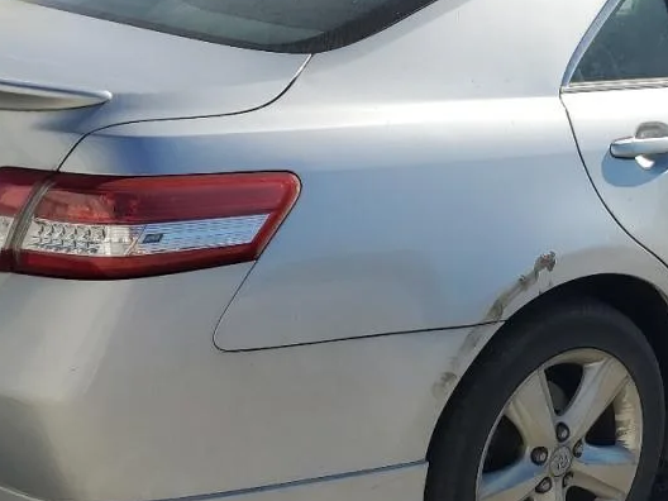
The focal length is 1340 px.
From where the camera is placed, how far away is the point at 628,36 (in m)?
3.01

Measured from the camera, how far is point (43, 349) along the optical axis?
2.34m

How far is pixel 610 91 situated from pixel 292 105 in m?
0.80

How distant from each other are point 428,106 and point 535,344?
0.53 m

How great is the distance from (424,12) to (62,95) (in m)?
0.79

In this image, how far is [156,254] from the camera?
230cm

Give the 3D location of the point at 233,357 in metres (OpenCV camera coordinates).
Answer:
(-0.17, 0.19, 2.37)

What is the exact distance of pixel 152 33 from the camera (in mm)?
2906

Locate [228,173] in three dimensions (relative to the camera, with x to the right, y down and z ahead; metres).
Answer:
(-0.18, -0.13, 2.36)

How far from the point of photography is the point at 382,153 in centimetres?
252

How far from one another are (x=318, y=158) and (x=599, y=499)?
3.70ft

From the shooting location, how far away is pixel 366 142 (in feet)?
8.24

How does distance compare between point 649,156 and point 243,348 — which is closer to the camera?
point 243,348

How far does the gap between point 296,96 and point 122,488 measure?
2.54ft

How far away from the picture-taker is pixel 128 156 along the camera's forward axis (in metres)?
2.32

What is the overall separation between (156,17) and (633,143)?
109 cm

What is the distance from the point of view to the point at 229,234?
7.69 feet

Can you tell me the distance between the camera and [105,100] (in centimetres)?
239

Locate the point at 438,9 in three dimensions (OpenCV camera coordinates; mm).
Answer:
(217, -500, 2790)
